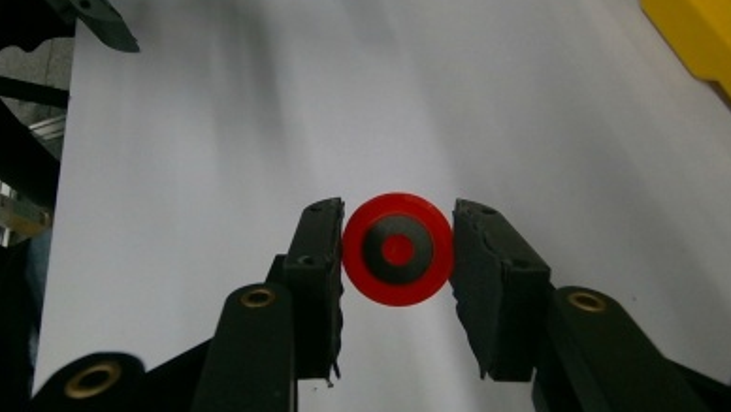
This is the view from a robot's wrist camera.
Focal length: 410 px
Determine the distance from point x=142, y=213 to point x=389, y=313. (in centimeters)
Roughly 14.2 centimeters.
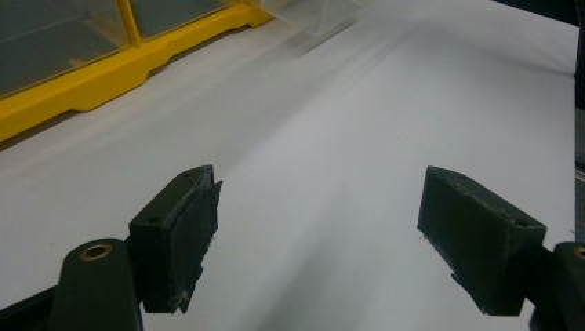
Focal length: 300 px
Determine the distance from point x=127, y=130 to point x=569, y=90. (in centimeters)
Roughly 43.4 centimeters.
